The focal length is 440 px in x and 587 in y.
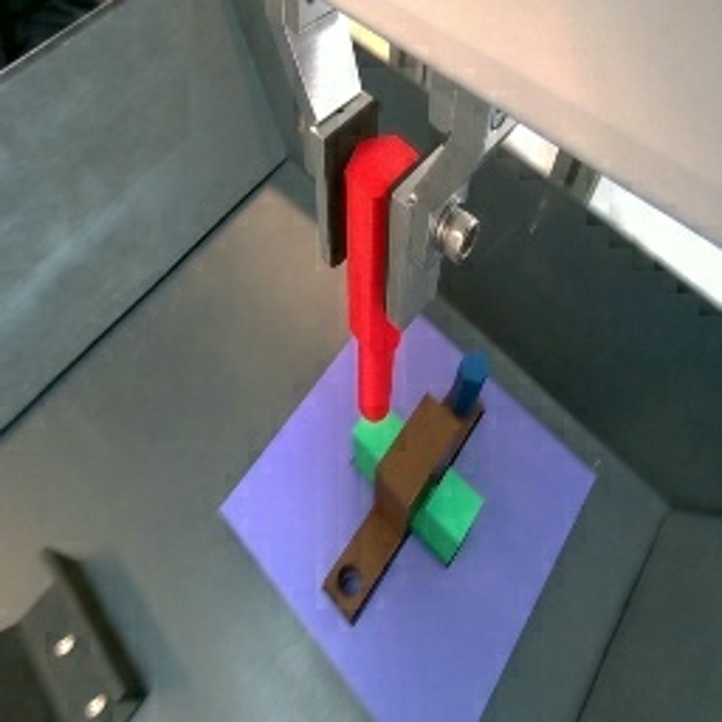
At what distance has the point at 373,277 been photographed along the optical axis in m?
0.143

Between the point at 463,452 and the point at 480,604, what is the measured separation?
0.094m

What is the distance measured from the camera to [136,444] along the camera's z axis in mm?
454

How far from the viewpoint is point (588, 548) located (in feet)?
1.334

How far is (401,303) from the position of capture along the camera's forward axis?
135 mm

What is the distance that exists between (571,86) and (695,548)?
43.7 centimetres

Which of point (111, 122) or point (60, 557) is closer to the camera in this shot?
point (60, 557)

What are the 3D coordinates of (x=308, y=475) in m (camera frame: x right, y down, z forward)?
(-0.038, 0.075, 0.383)

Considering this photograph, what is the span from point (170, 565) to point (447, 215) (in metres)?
0.393

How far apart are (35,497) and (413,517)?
37.6 cm

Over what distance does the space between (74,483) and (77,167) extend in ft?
0.839

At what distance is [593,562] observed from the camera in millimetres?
402

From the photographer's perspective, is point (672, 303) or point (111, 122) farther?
point (111, 122)

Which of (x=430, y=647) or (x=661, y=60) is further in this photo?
(x=430, y=647)

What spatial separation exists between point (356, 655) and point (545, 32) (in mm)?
336

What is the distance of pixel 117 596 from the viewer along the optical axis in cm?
40.0

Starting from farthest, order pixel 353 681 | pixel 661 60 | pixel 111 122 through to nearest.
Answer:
pixel 111 122 > pixel 353 681 > pixel 661 60

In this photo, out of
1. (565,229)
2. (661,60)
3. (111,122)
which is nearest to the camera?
(661,60)

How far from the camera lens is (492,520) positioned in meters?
0.365

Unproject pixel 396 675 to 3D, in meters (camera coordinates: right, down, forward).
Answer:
(0.032, 0.176, 0.325)

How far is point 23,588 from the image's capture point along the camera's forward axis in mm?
404

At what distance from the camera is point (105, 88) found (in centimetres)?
48.7

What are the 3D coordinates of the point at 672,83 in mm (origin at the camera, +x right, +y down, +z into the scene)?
(40, -26, 55)
